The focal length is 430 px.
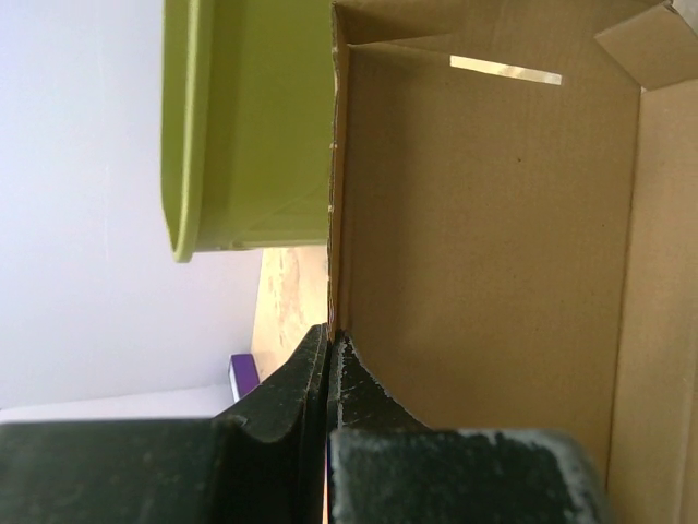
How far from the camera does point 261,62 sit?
0.28 metres

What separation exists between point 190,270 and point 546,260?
2.032 feet

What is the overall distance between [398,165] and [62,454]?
0.13 m

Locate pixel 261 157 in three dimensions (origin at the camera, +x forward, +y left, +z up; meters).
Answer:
(0.307, 0.069, 0.078)

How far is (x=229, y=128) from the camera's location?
28.6 centimetres

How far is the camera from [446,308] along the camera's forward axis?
6.10 inches

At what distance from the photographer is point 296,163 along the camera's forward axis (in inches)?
12.71

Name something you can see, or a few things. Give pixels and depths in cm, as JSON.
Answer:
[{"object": "green bin", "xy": [244, 120], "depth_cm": 29.0}]

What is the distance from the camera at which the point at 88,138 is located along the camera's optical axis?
535 millimetres

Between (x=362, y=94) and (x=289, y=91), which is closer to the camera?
(x=362, y=94)

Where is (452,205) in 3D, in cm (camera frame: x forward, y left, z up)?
(15.2, -3.4, 2.1)

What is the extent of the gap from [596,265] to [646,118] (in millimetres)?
58

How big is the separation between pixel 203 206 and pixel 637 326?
0.26 meters

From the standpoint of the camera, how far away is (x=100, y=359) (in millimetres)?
683

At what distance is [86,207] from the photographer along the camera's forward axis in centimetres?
57.2

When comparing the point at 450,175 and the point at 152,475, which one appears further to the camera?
the point at 450,175

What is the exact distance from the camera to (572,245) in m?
0.16
